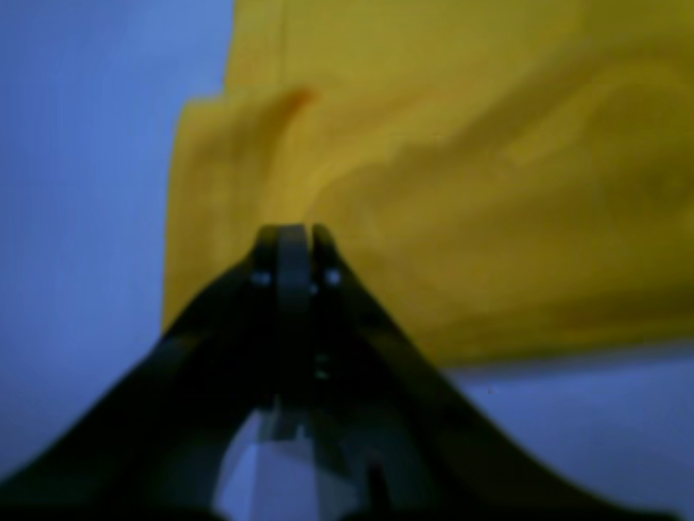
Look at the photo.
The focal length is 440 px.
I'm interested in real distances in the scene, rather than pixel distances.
Straight-line distance, pixel column 46, row 490 to pixel column 468, row 431: 0.054 meters.
Pixel column 468, row 431 lies at roughly 0.063 meters from the camera.
Between pixel column 65, row 493 and pixel column 425, row 385, the distance is 0.052 meters.
